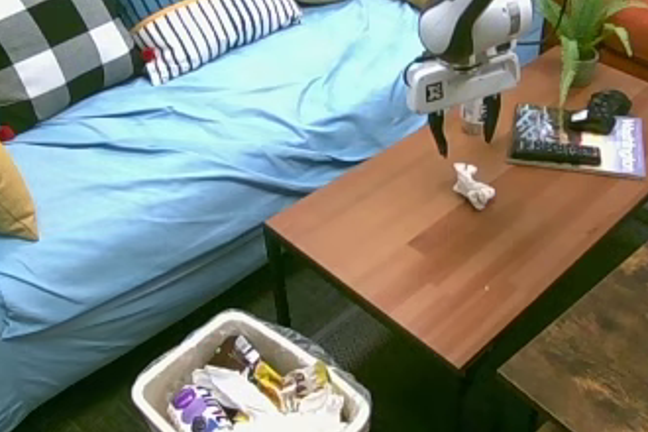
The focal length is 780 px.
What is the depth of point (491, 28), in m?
1.104
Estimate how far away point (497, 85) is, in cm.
131.1
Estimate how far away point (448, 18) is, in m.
1.066
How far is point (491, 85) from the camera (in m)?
1.305
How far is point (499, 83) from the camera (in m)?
1.311
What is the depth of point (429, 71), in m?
1.240
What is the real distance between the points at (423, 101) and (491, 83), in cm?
12.8
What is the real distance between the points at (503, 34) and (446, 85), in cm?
17.2
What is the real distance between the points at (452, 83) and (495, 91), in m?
0.088
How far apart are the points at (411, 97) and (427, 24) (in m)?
0.188
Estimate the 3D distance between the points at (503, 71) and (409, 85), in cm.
16.7
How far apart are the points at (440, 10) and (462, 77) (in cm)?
22.0
